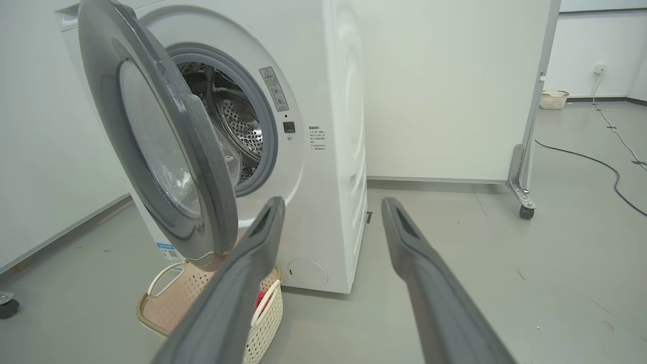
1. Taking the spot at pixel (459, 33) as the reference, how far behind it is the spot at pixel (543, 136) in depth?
806 mm farther.
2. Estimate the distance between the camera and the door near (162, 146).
Estimated at 562 mm.
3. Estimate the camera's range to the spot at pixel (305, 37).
It's roughly 392 mm from the lens.
